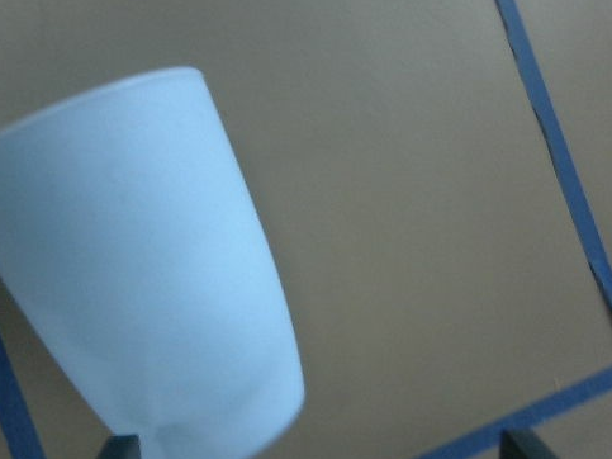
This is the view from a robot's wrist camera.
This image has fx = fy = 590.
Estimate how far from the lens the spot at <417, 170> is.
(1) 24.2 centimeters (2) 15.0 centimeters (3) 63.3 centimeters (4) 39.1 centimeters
(1)
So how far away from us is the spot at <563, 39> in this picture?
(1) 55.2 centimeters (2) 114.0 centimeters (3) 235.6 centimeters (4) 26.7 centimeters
(4)
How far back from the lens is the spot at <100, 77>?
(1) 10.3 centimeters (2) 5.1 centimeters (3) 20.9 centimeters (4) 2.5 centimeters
(3)
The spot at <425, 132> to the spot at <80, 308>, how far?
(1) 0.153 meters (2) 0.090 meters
(1)
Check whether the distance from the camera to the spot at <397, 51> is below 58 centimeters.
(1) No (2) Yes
(2)
